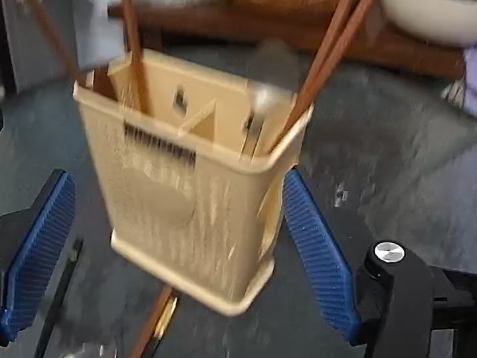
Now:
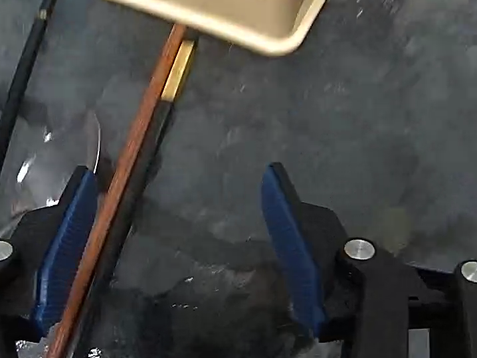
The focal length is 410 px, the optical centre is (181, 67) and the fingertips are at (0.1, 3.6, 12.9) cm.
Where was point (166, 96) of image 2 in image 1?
[158, 332]
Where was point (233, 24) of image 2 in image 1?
[204, 290]
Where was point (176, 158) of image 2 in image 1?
out of view
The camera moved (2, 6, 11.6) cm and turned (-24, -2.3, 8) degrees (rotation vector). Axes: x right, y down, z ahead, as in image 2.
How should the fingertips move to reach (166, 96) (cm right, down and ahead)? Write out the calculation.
Same point in image 1: (158, 332)
Lens distortion: too large to triangulate
Depth ≈ 18.5 cm
Right of the camera = (x - centre x) · depth / focal length = (166 - 181) · 18.5 / 410 = -0.7 cm
Down from the camera = (y - centre y) · depth / focal length = (96 - 67) · 18.5 / 410 = 1.3 cm
Offset = (right, down, depth) - fingertips = (-0.7, 1.3, 18.5) - (0.1, 3.6, 12.9) = (-0.8, -2.3, 5.6) cm
Would closing now pinch that exact spot? no
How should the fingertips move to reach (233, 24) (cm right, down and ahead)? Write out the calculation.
Same point in image 1: (204, 290)
Lens distortion: too large to triangulate
Depth ≈ 19.9 cm
Right of the camera = (x - centre x) · depth / focal length = (233 - 181) · 19.9 / 410 = 2.5 cm
Down from the camera = (y - centre y) · depth / focal length = (24 - 67) · 19.9 / 410 = -2.1 cm
Offset = (right, down, depth) - fingertips = (2.5, -2.1, 19.9) - (0.1, 3.6, 12.9) = (2.4, -5.7, 7.0) cm
Would closing now pinch that exact spot? no
